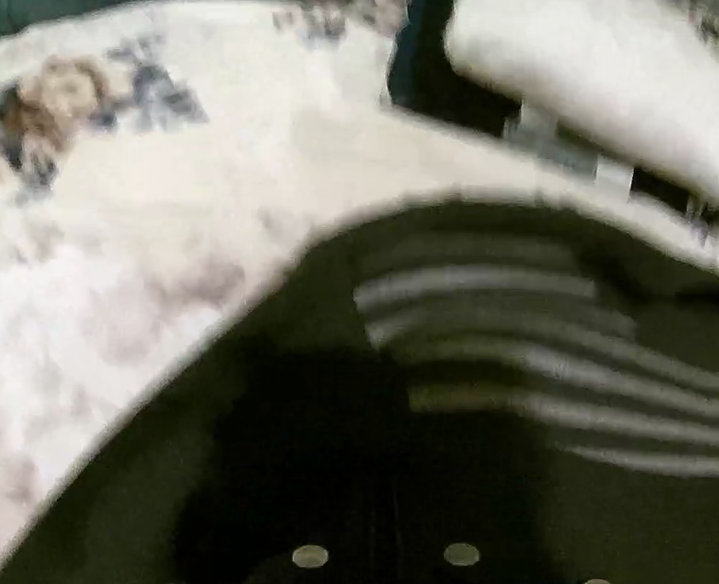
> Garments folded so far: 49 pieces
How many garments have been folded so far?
49 pieces
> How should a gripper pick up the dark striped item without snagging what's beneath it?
Pinch a fold and lift gently.
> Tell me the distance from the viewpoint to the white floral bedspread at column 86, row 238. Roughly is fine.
19 cm
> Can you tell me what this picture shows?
A blurry close view shows a dark item with pale stripes on light floral fabric, with a plain white object at the upper right.
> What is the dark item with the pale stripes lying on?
It is lying on the pale fabric with a flower print.
